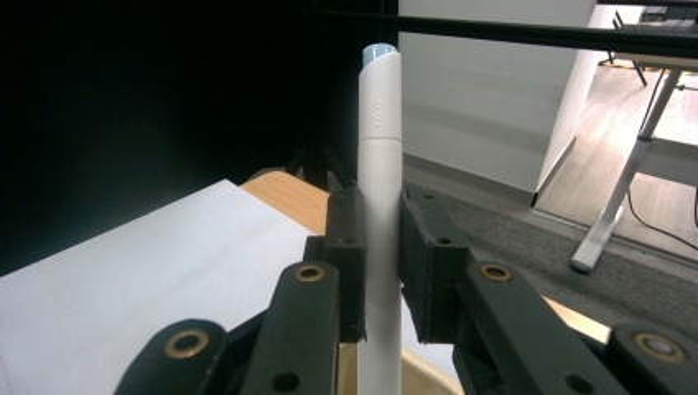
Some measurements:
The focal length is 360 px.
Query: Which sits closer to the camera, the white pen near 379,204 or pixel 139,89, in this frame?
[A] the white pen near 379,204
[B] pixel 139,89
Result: A
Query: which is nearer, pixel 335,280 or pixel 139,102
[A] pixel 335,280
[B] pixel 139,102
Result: A
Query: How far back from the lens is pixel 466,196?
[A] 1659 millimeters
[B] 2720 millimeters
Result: A
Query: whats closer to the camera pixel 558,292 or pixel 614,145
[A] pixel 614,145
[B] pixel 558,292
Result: B
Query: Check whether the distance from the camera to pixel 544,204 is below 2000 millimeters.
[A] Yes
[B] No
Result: A
